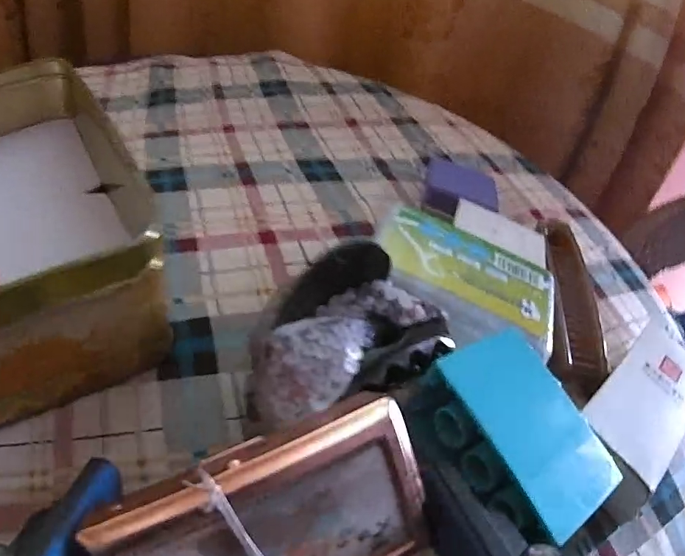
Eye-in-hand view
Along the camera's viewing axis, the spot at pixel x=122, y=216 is 16.4 cm out.
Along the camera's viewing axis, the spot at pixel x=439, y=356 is 13.5 cm out.
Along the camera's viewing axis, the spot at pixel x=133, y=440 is 11.8 cm out.
